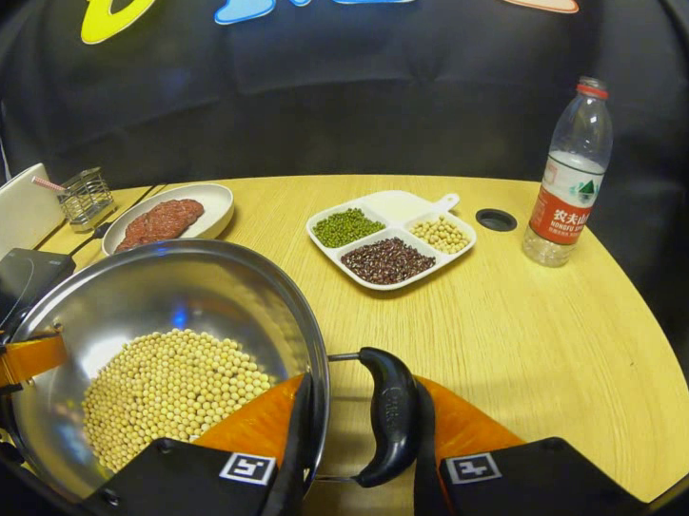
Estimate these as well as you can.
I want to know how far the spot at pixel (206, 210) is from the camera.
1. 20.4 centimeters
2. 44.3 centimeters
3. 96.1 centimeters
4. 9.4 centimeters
2
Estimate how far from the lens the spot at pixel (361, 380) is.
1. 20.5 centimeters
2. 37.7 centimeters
1
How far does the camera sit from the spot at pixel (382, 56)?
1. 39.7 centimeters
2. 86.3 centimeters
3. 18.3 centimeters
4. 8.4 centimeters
1
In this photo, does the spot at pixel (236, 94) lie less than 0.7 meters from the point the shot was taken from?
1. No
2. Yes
2
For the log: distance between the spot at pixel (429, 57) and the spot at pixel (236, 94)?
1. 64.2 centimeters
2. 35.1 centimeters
2
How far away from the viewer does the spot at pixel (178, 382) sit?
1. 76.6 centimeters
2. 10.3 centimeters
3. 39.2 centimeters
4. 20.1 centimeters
4
